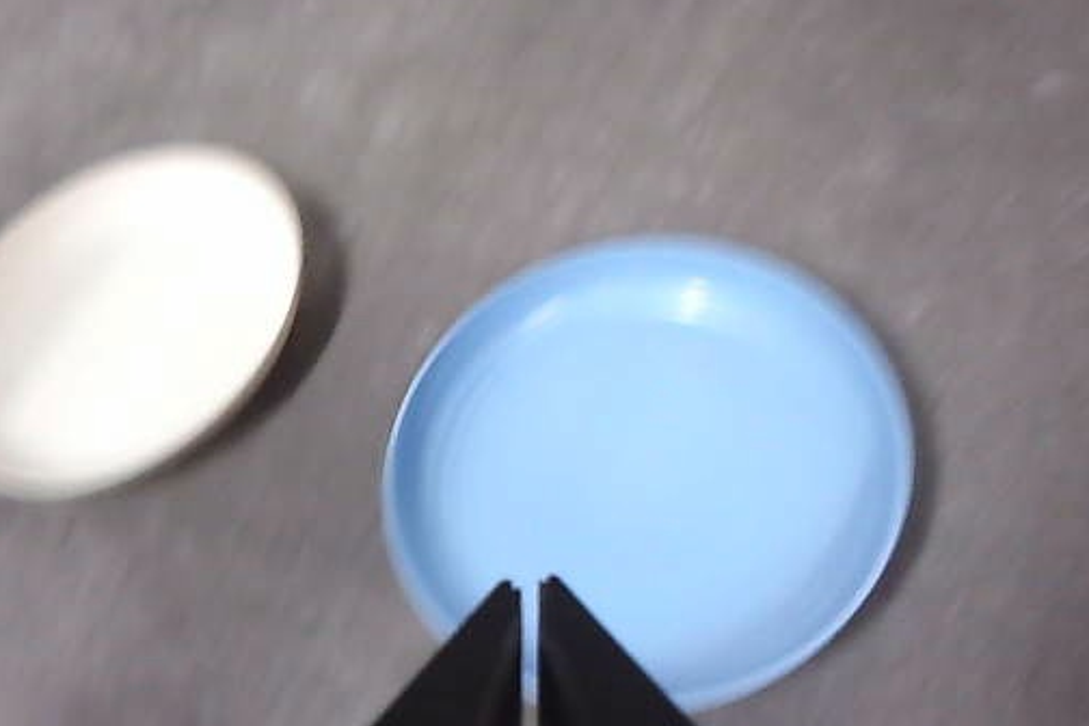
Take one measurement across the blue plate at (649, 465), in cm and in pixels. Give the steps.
Physical size ≈ 19.9 cm
Opposite edges: (409, 390), (901, 532)
Size in pixels = √((901 − 409)² + (532 − 390)²) = 512 px
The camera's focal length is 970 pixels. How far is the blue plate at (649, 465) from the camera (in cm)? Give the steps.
Distance from the camera = focal length × physical size / size in pixels = 970 × 19.9 / 512 = 37.7 cm
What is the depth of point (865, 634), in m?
0.344
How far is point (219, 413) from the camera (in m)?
0.430
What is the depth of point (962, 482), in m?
0.362
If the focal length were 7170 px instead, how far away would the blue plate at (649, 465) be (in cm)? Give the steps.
Distance from the camera = focal length × physical size / size in pixels = 7170 × 19.9 / 512 = 278.7 cm
